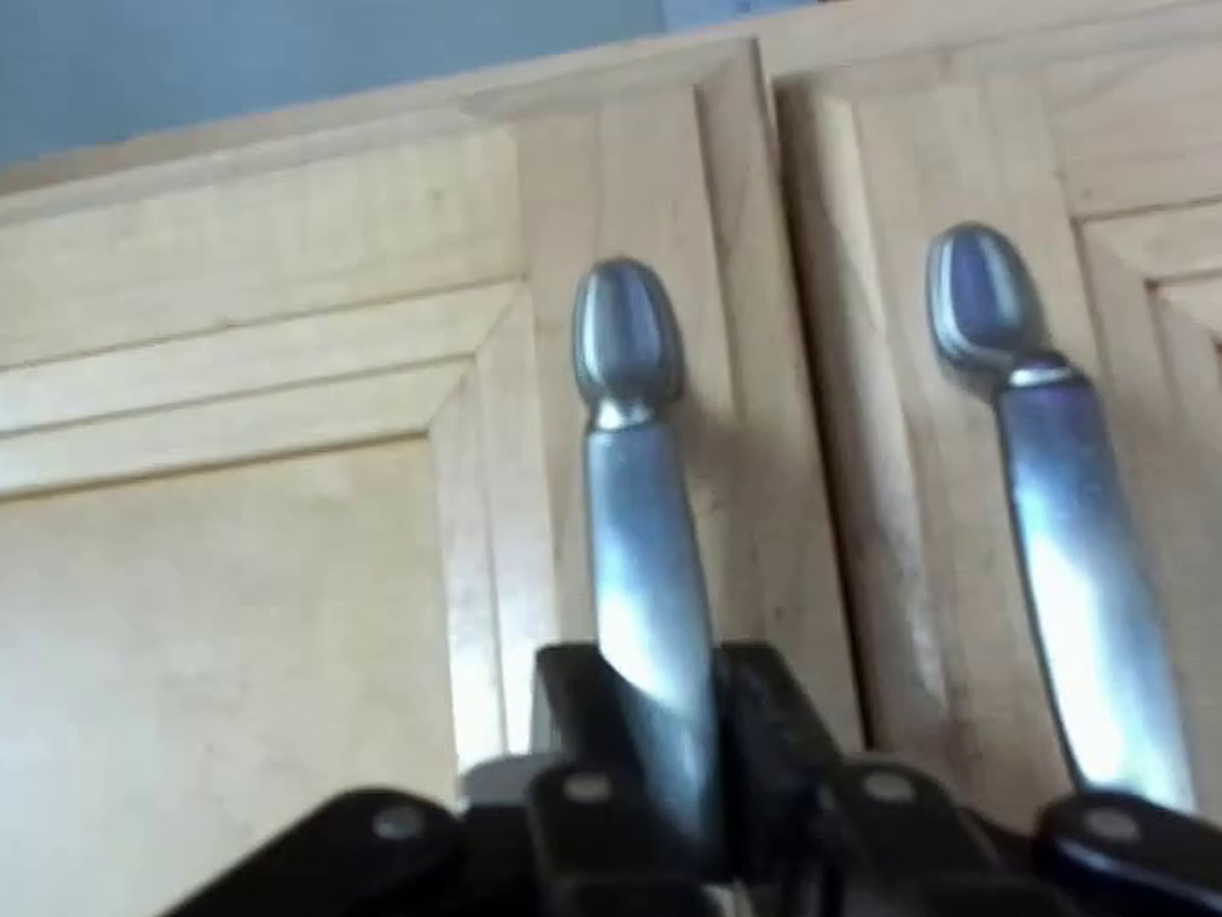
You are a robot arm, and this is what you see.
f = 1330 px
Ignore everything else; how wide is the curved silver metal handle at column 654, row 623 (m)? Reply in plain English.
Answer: In reality, the curved silver metal handle at column 654, row 623 is 0.014 m wide.
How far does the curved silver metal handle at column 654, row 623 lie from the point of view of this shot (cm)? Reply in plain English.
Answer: The distance from the camera to the curved silver metal handle at column 654, row 623 is 16.2 cm.
